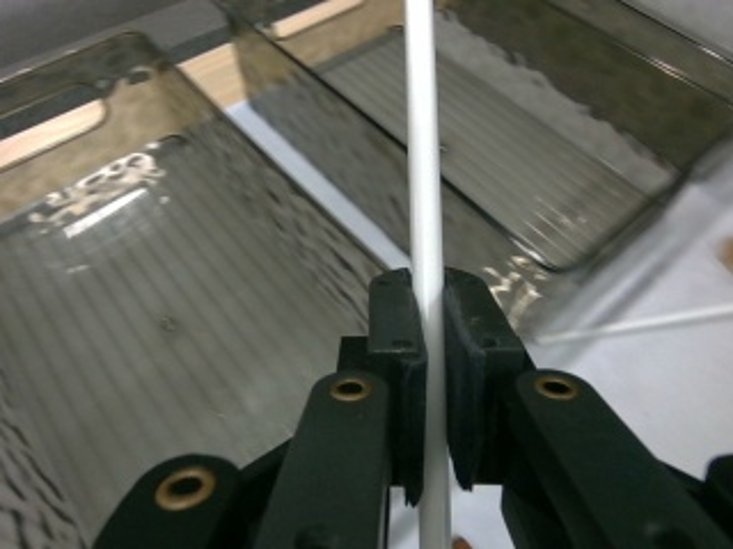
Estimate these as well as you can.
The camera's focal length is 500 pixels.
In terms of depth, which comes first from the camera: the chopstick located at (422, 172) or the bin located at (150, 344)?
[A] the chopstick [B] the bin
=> A
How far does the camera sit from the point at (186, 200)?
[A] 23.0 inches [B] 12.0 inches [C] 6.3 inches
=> B
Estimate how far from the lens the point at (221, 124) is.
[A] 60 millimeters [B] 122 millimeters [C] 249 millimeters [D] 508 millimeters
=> C
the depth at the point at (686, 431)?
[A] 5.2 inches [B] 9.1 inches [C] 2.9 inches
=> B
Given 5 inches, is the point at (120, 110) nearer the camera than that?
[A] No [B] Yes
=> A
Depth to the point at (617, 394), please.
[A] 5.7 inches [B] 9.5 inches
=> B
